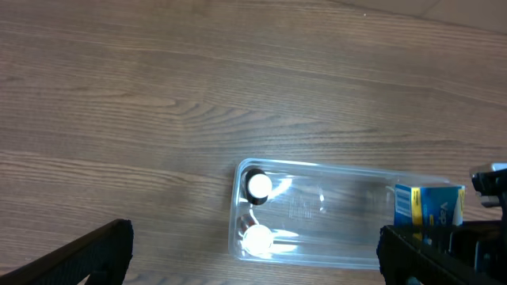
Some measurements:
Quick check: width of the white cap near <259, 188>, in inches? Roughly is fine. Leave out the unit.
1

